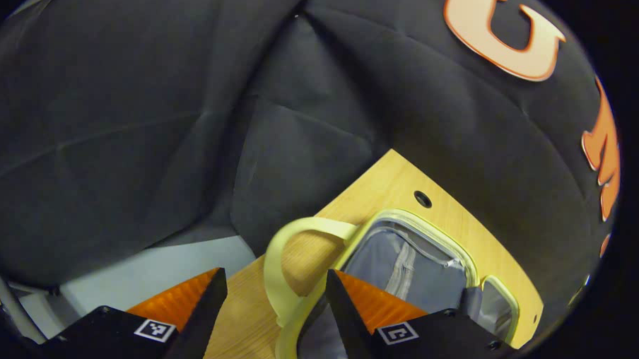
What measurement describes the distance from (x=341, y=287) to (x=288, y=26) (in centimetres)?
69.5

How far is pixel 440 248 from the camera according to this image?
313 millimetres

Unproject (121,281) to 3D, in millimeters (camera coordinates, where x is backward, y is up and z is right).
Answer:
(-667, -585, -919)

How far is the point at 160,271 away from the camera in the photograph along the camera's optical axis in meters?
0.804

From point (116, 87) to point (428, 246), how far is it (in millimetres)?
647

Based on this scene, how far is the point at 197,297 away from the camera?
0.289 ft

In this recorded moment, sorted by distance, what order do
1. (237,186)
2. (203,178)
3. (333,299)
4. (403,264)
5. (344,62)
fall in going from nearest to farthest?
(333,299), (403,264), (344,62), (203,178), (237,186)

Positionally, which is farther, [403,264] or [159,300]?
[403,264]

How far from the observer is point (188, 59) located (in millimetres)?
370

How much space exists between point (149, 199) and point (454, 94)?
3.063 ft

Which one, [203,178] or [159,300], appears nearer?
[159,300]

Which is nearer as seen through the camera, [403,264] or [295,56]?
[403,264]

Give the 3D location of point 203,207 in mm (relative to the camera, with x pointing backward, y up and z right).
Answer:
(-833, -134, -473)

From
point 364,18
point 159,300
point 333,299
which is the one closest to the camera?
point 159,300

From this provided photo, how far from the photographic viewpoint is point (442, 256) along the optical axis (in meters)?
0.308

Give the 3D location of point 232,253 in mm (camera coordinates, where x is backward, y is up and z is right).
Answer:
(-1026, -431, -428)

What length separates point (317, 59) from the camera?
0.571 metres

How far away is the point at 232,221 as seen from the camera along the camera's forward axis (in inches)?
39.89

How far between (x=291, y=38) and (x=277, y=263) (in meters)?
0.652

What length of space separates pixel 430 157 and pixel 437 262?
0.381 meters

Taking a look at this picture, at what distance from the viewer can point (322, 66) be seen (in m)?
0.580

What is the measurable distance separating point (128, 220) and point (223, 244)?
1.857 ft

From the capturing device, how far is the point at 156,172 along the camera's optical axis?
1.703ft
